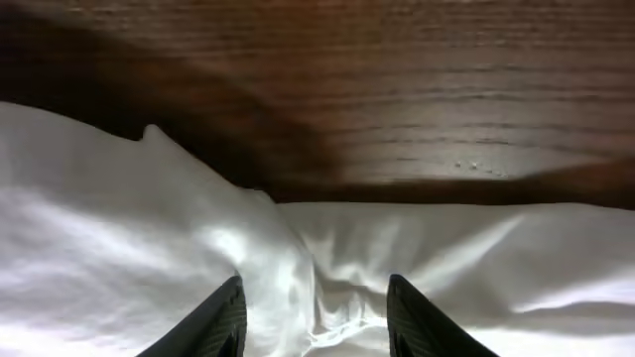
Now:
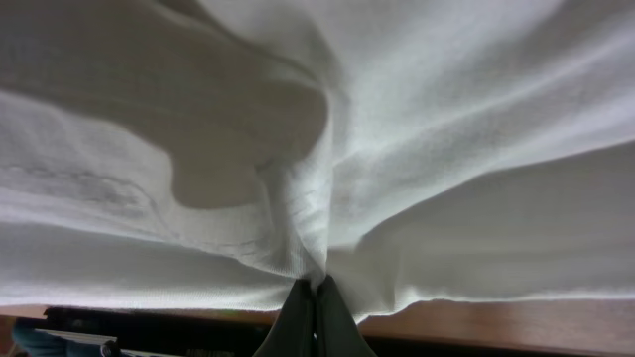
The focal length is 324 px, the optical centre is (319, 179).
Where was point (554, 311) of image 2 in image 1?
out of view
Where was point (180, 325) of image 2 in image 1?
out of view
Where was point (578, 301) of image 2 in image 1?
out of view
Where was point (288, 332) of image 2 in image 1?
on the gripper
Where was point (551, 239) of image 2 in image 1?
out of view
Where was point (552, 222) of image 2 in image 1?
out of view
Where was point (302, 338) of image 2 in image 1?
on the gripper
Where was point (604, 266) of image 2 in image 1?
out of view
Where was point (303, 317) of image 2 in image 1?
on the gripper
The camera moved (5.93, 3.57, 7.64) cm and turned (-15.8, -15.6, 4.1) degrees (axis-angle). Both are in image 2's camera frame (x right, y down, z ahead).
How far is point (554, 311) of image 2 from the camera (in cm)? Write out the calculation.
In image 1: out of view, so can't triangulate
Depth by eye ≈ 16.1 cm
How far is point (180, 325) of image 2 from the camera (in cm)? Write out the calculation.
In image 1: out of view, so can't triangulate
Depth by eye ≈ 28.0 cm
